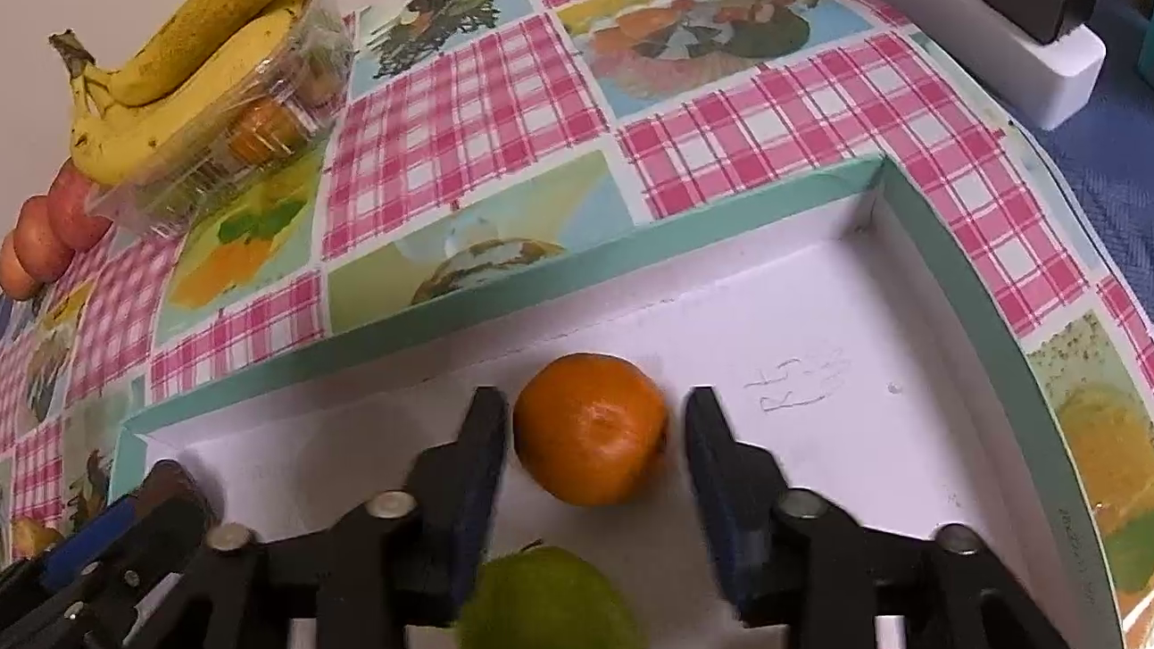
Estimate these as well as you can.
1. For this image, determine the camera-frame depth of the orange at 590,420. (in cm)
approx. 11.1cm
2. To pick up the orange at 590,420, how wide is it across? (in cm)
approx. 3.4cm
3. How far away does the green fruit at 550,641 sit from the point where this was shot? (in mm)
approx. 84mm
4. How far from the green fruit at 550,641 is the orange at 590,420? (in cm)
approx. 4.7cm
